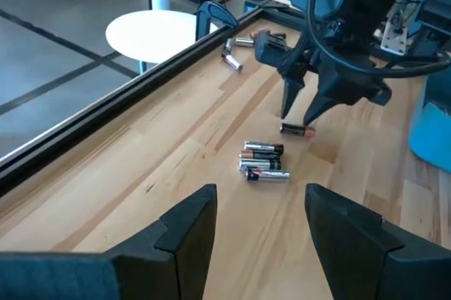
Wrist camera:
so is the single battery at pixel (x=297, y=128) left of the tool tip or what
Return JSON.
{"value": false}

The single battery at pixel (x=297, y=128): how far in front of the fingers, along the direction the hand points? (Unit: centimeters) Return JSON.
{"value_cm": 27.1}

